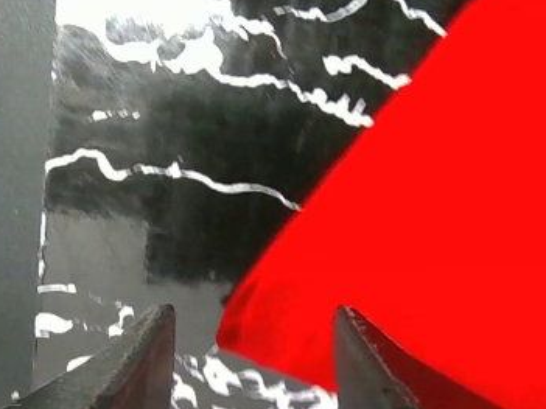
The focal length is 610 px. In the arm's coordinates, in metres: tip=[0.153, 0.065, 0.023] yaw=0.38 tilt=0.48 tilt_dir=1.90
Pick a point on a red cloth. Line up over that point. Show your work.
Red cloth: pixel (537, 218)
Spot straight below the gripper: (250, 289)
Gap right in the image ≈ 0.075 m
Gap up in the image ≈ 0.020 m
Image right, in the arm's axes = (cos(yaw), sin(yaw)) = (cos(0.38), sin(0.38)) = (0.929, 0.371)
Image up, in the arm's axes = (-sin(yaw), cos(yaw)) = (-0.371, 0.929)
Move = gap right * image right + gap up * image up = 0.075 * (0.929, 0.371) + 0.020 * (-0.371, 0.929) = (0.062, 0.046) m
Target = tip + move = (0.153, 0.065) + (0.062, 0.046) = (0.215, 0.111) m
Length of the move = sqrt(0.062^2 + 0.046^2) = 0.077 m
Already lined up (within 0.02 m)? 0.077 >= 0.02, so no
